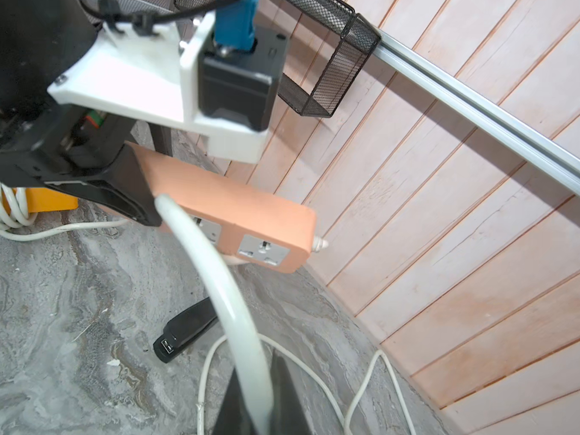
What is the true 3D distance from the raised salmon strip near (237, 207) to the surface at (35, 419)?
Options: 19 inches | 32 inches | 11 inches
11 inches
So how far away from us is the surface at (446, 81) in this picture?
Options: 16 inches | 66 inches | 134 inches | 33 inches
16 inches
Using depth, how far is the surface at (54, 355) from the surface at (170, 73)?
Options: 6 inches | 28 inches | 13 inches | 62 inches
13 inches
